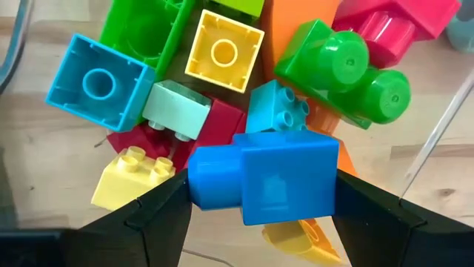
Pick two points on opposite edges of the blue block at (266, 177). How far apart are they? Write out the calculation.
Real span ≈ 5.7 cm
Edges: (189, 182), (336, 174)
Apparent span = sqrt((336 - 189)^2 + (182 - 174)^2) = 147 px
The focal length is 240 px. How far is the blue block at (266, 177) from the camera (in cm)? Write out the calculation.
Depth = focal length * real span / apparent span = 240 * 5.7 / 147 = 9.3 cm
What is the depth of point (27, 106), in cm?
15.9
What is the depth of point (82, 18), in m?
0.150
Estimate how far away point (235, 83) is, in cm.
12.5
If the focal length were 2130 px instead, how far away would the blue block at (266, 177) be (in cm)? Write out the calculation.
Depth = focal length * real span / apparent span = 2130 * 5.7 / 147 = 82.6 cm
